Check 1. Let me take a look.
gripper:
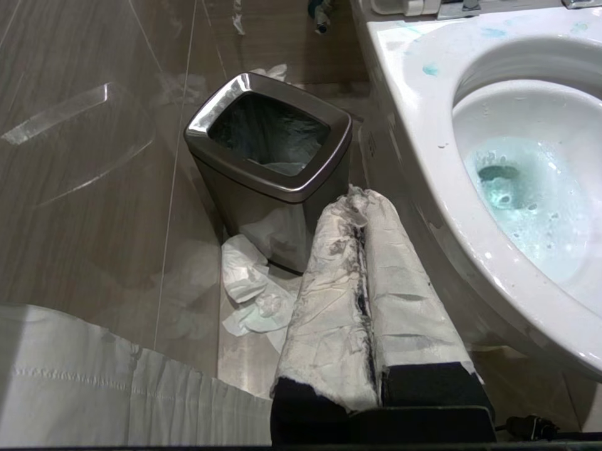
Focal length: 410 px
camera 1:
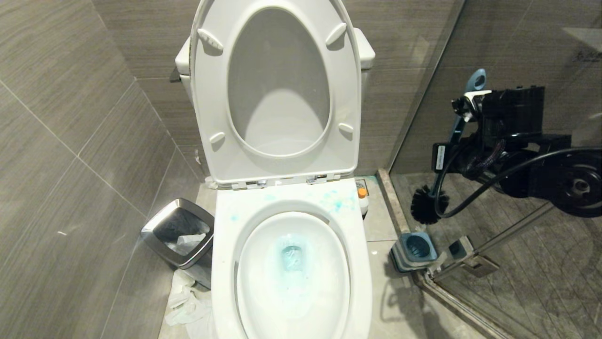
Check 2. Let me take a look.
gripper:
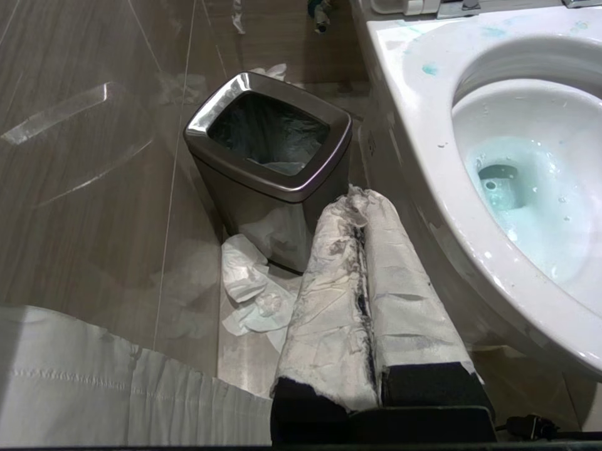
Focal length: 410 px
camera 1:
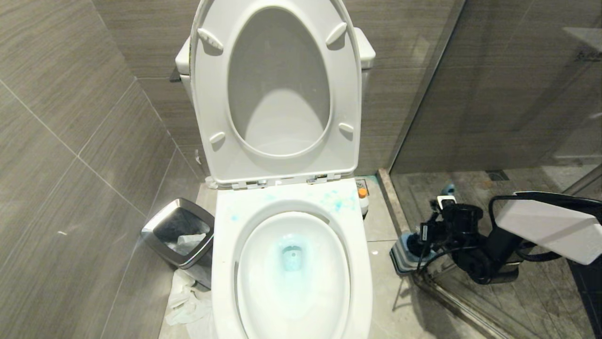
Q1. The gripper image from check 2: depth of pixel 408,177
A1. 0.442m

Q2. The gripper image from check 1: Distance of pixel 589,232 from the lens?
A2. 0.520m

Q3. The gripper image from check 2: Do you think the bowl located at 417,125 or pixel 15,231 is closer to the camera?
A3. pixel 15,231

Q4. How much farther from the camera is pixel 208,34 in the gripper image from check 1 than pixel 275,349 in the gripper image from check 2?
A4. 0.194m

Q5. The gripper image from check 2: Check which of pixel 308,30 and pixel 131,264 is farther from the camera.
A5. pixel 308,30

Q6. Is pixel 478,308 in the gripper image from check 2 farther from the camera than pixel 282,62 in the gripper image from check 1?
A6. no

